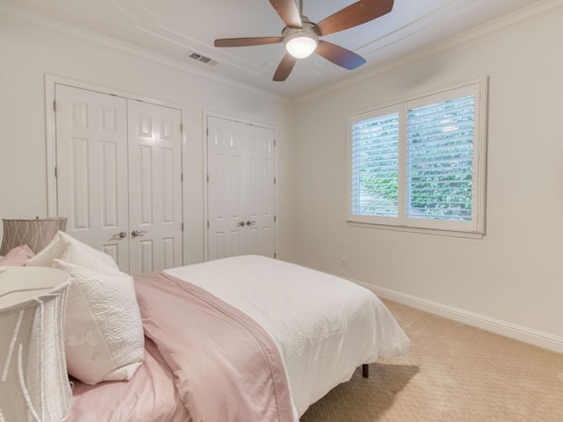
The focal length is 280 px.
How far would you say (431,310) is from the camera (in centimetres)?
311

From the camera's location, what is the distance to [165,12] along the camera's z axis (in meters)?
2.40

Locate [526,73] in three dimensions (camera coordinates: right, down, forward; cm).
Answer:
(217, -122, 250)

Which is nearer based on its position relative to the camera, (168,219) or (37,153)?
(37,153)

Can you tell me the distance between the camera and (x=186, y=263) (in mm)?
3417

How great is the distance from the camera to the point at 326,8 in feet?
7.72

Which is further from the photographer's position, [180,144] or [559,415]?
[180,144]

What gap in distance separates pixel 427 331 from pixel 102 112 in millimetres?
3898

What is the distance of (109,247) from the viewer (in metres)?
2.84

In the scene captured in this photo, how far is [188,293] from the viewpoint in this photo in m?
1.78

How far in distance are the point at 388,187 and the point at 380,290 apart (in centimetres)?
132

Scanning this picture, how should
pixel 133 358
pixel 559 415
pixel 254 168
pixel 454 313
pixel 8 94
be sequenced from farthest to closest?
pixel 254 168
pixel 454 313
pixel 8 94
pixel 559 415
pixel 133 358

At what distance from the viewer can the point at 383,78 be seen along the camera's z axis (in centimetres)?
350

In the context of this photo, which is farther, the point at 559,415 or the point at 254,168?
the point at 254,168

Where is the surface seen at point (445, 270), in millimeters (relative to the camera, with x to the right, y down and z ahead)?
(1772, 652, 3037)

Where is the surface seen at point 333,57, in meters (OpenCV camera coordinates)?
(0.43, -1.27, 2.31)

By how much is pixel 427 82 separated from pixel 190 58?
2.70 meters

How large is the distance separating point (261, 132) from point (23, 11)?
2.72 metres

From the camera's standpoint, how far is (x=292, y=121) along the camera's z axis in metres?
4.69

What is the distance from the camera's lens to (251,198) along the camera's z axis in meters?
4.11

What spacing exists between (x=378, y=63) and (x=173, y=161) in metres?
2.75

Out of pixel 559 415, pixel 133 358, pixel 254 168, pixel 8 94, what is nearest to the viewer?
pixel 133 358

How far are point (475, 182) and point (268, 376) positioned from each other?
269 cm
